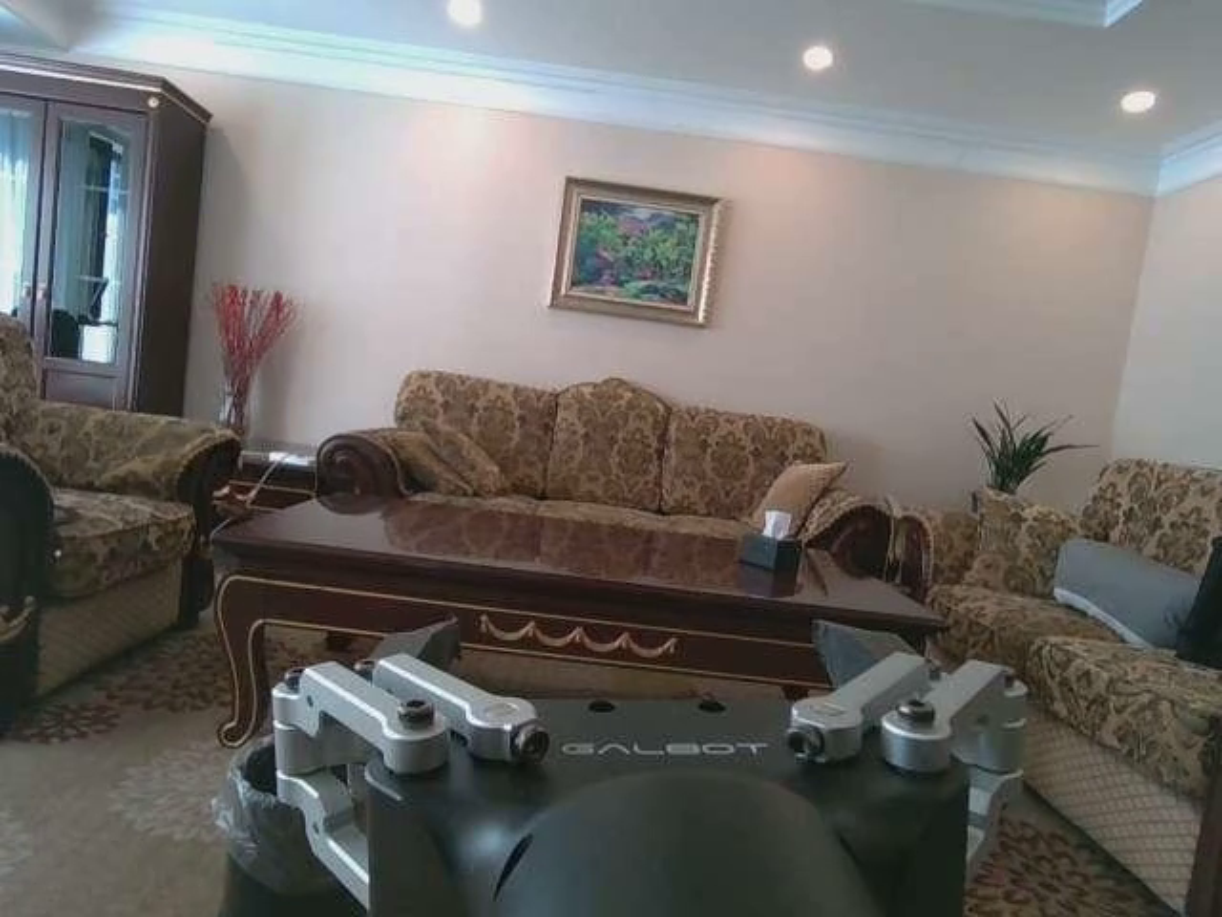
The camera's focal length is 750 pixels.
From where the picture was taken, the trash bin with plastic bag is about 108.9 cm away.
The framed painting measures 77.0 cm across.
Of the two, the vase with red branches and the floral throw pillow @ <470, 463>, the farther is the vase with red branches.
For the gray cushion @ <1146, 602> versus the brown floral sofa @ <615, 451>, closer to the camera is the gray cushion.
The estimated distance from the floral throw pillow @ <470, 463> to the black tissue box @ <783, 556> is 145.5 cm.
